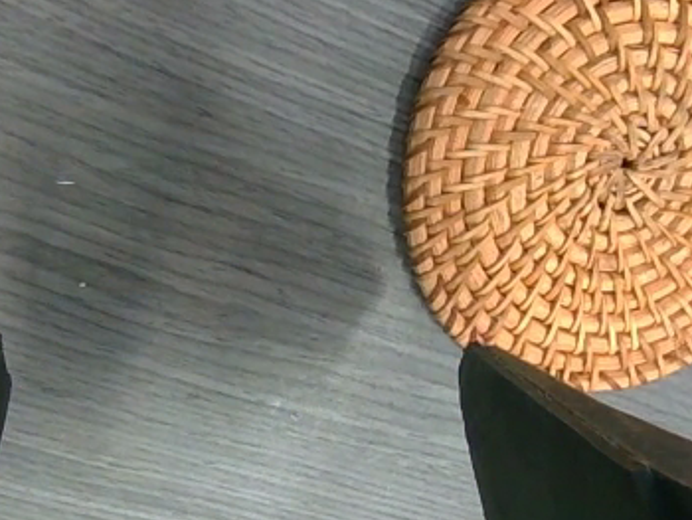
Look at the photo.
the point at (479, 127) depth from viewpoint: 17.0 centimetres
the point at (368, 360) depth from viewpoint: 18.2 centimetres
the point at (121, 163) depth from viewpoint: 15.4 centimetres
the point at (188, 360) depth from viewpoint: 16.9 centimetres
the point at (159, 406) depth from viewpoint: 17.0 centimetres
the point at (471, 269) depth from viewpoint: 17.8 centimetres
